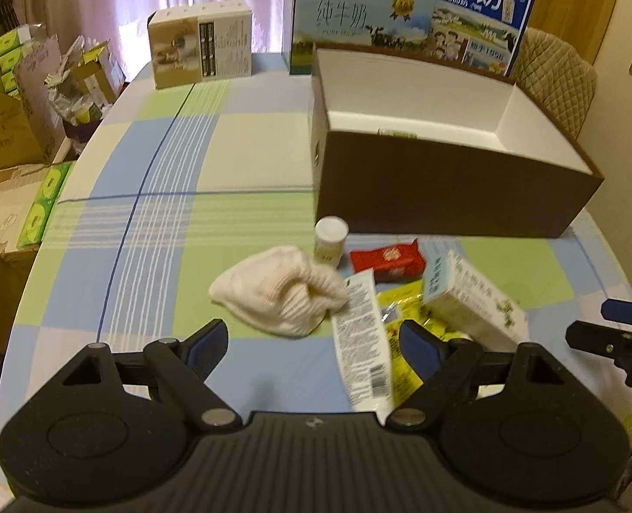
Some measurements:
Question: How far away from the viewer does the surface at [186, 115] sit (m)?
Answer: It's 0.440 metres away.

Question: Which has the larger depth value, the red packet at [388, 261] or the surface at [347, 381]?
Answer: The red packet at [388, 261] is the more distant one.

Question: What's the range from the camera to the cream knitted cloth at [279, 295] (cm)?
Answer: 23.1 centimetres, roughly.

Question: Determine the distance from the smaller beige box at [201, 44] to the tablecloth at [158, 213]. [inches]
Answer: roughly 13.3 inches

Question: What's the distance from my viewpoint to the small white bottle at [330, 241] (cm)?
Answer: 26.6 centimetres or so.

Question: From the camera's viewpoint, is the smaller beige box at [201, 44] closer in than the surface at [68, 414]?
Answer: no

